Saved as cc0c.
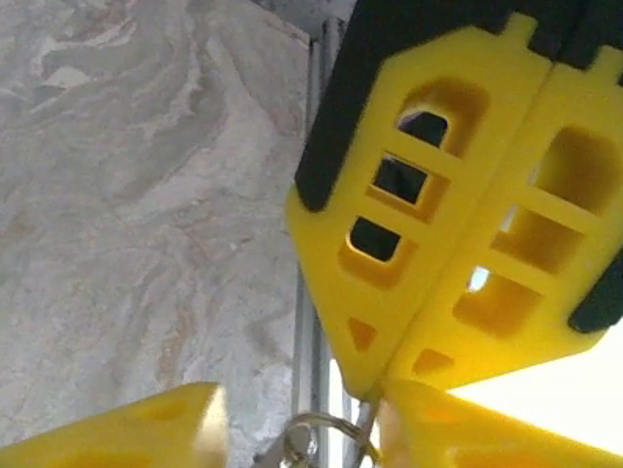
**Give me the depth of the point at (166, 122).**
46.5 centimetres

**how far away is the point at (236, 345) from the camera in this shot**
39.6 centimetres

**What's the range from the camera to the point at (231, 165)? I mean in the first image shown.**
47.9 centimetres

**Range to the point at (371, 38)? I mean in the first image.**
7.8 centimetres

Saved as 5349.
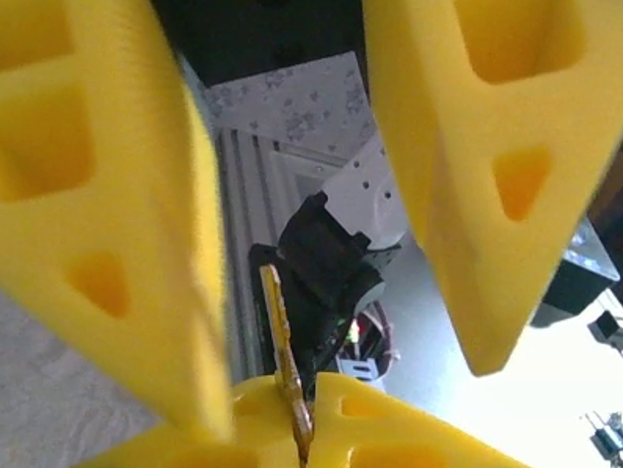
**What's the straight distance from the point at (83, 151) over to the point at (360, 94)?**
75.0 centimetres

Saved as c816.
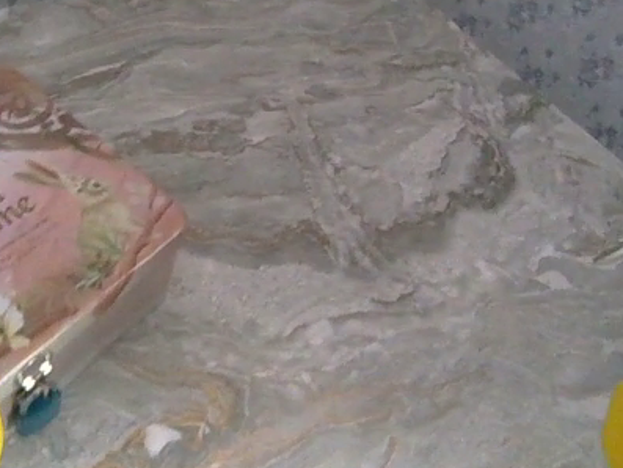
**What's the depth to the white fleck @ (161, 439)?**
37.8 centimetres

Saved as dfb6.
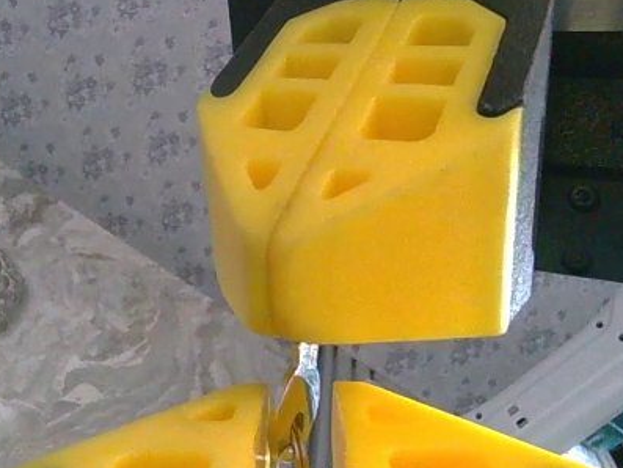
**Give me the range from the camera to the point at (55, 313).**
55.7 centimetres

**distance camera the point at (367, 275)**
7.8 centimetres

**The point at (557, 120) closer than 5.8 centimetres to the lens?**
Nope

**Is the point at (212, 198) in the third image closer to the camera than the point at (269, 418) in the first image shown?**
Nope

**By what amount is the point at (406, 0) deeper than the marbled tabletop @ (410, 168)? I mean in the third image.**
18.2 centimetres

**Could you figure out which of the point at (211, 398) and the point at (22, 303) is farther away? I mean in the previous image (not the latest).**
The point at (211, 398)

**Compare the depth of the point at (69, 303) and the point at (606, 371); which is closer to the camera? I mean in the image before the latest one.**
The point at (69, 303)

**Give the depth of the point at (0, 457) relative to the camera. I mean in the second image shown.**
39.2 centimetres

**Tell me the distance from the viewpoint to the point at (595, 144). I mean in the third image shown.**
69.9 centimetres

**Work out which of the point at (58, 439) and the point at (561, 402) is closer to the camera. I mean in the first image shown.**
The point at (58, 439)

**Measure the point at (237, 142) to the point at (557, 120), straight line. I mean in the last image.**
7.7 centimetres

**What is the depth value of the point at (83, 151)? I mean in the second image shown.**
6.3 centimetres

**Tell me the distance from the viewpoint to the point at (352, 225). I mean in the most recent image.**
7.4 centimetres

